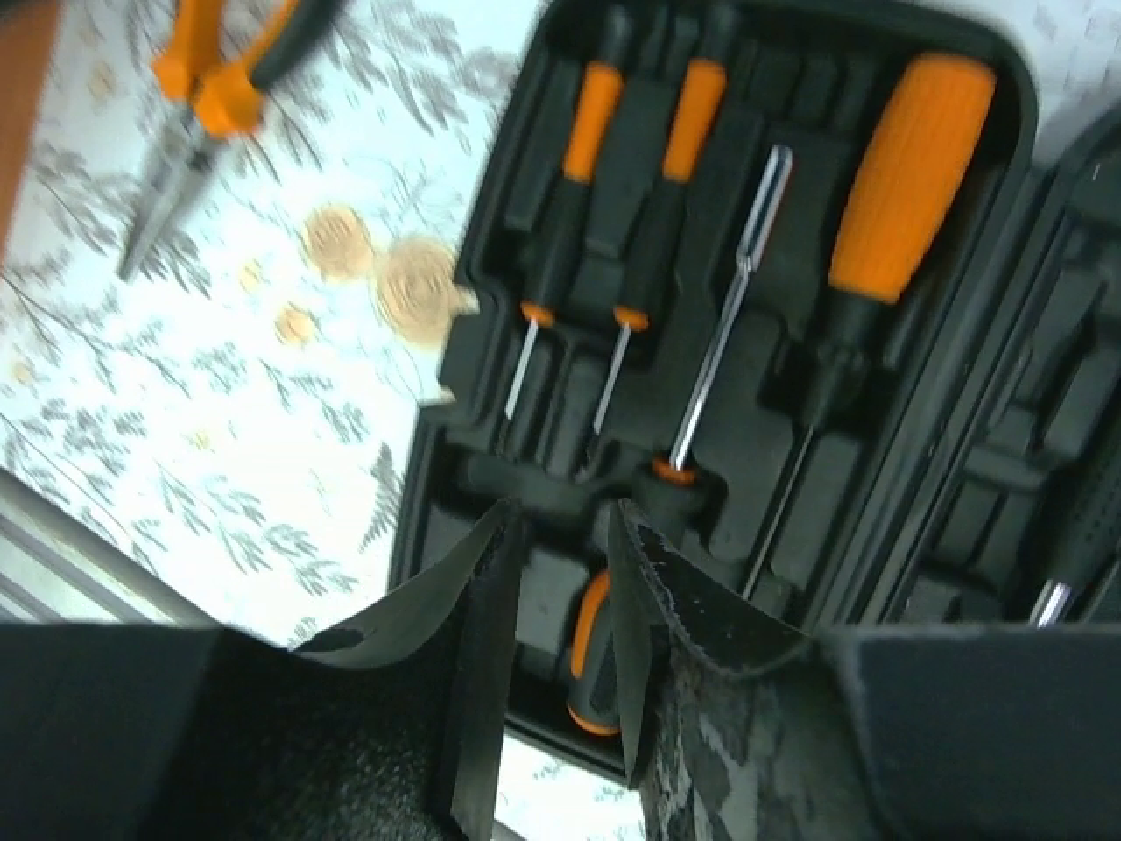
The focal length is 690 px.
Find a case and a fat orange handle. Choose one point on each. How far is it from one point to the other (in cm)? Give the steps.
Case: at (958, 445), depth ≈ 19.6 cm
Fat orange handle: at (929, 132), depth ≈ 18.1 cm
Difference in the image plane ≈ 8.6 cm
Depth difference = 19.6 − 18.1 = 1.5 cm
Straight-line distance = √(difference in the image plane² + depth difference²) = √(8.6² + 1.5²) = 8.7 cm
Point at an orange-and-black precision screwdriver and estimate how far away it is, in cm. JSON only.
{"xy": [550, 279], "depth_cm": 22.0}
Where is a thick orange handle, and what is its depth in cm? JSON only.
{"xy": [193, 53], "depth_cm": 24.4}
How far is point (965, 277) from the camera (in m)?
0.191
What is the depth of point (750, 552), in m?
0.222
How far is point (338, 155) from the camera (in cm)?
25.6
